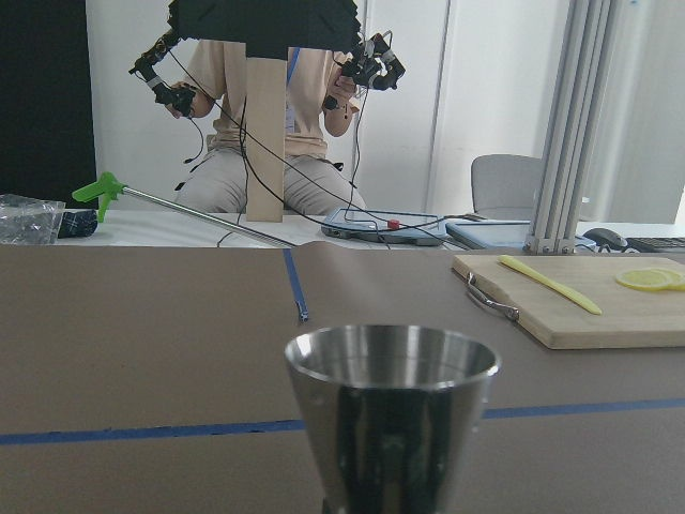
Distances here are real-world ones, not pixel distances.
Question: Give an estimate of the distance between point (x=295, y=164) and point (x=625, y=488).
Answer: 1.478 metres

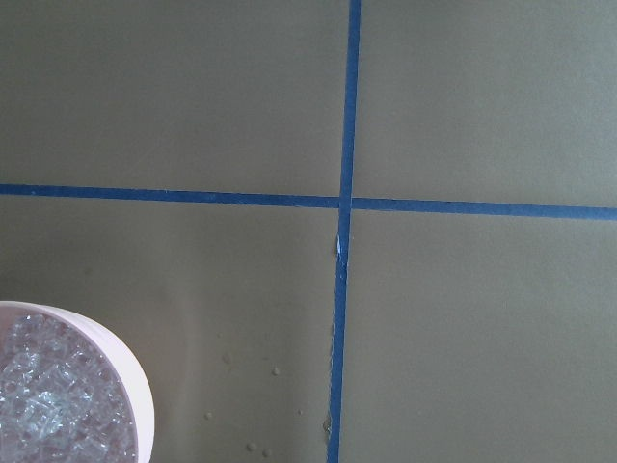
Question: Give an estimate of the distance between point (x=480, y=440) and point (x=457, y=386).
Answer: 0.048 metres

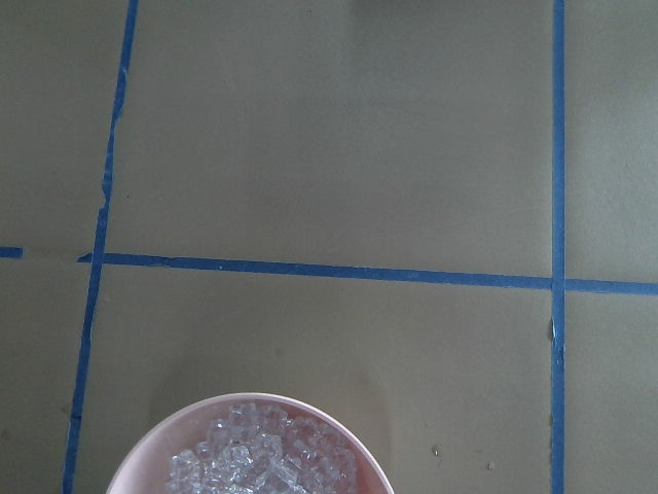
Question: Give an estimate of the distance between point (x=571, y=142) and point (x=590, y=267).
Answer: 0.111 metres

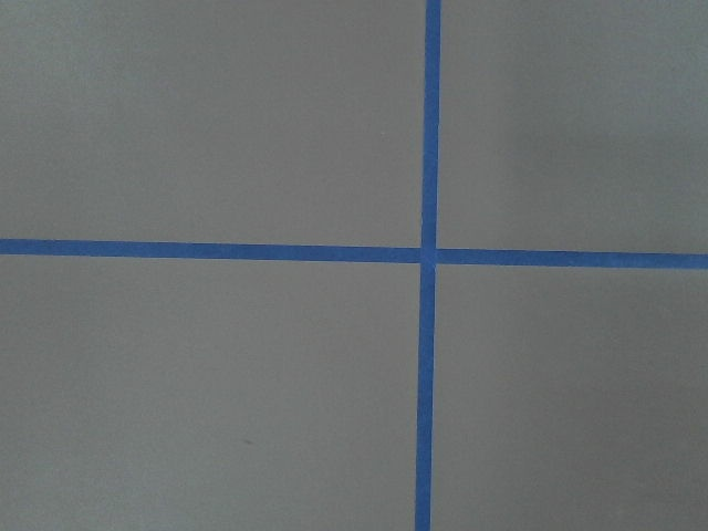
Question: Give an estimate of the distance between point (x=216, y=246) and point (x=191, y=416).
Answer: 0.112 metres

